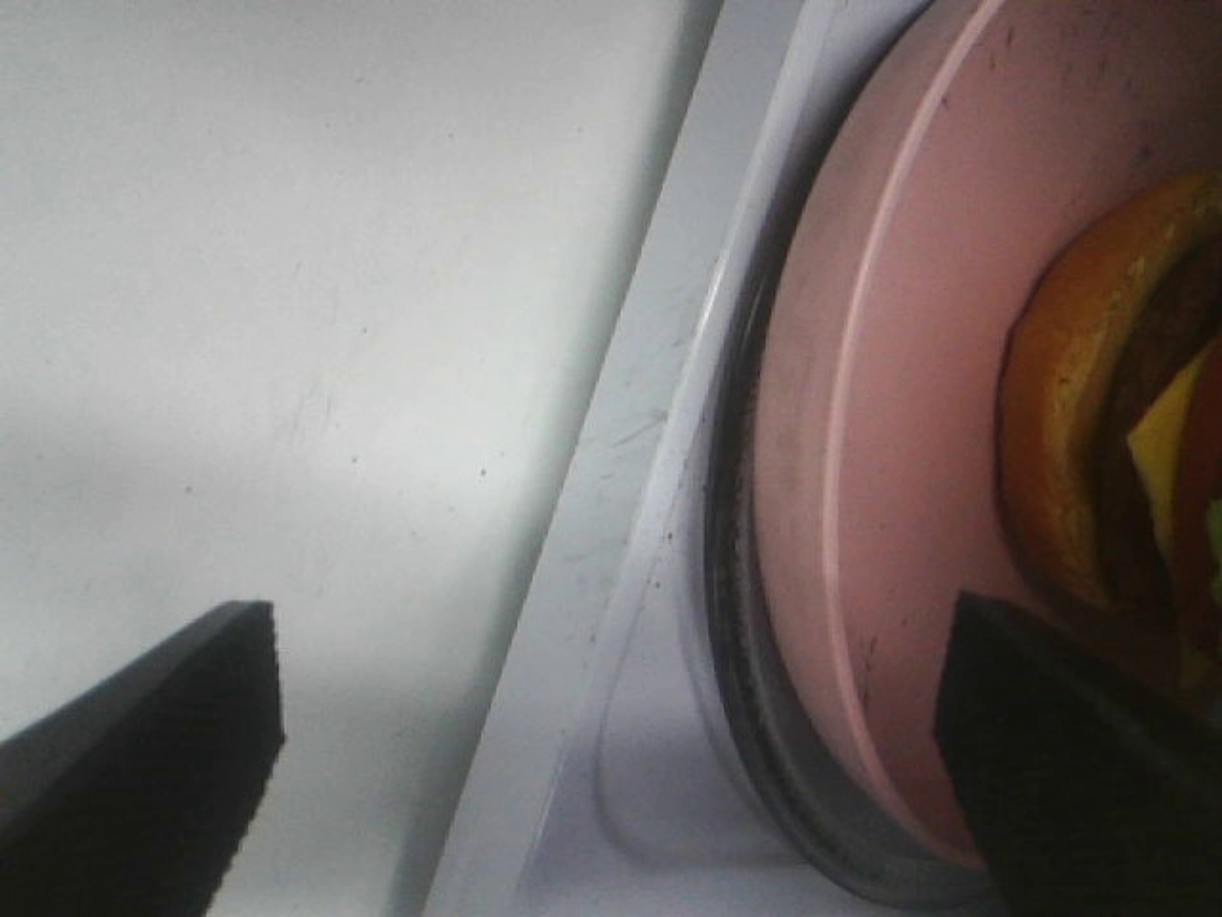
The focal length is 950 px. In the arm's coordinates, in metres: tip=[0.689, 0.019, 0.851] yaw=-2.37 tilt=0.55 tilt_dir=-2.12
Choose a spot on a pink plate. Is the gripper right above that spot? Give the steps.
Pink plate: pixel (1016, 115)
Going straight down, the gripper lands at: (359, 470)
Offset right in the image ≈ 0.151 m
Offset up in the image ≈ 0.078 m
Image right, in the arm's axes = (cos(yaw), sin(yaw)) = (cos(-2.37), sin(-2.37)) = (-0.717, -0.697)
Image up, in the arm's axes = (-sin(yaw), cos(yaw)) = (0.697, -0.717)
Move = offset right * image right + offset up * image up = 0.151 * (-0.717, -0.697) + 0.078 * (0.697, -0.717) = (-0.054, -0.161) m
New position = tip + move = (0.689, 0.019) + (-0.054, -0.161) = (0.635, -0.142) m
Length of the move = sqrt((-0.054)^2 + (-0.161)^2) = 0.170 m
Lined up (within 0.02 m)? 0.170 >= 0.02, so no
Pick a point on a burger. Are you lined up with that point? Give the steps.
Burger: pixel (1110, 396)
Going straight down, the gripper lands at: (359, 470)
Offset right in the image ≈ 0.162 m
Offset up in the image ≈ 0.013 m
Image right, in the arm's axes = (cos(yaw), sin(yaw)) = (cos(-2.37), sin(-2.37)) = (-0.717, -0.697)
Image up, in the arm's axes = (-sin(yaw), cos(yaw)) = (0.697, -0.717)
Move = offset right * image right + offset up * image up = 0.162 * (-0.717, -0.697) + 0.013 * (0.697, -0.717) = (-0.107, -0.122) m
New position = tip + move = (0.689, 0.019) + (-0.107, -0.122) = (0.582, -0.103) m
Length of the move = sqrt((-0.107)^2 + (-0.122)^2) = 0.162 m
Lined up (within 0.02 m)? 0.162 >= 0.02, so no
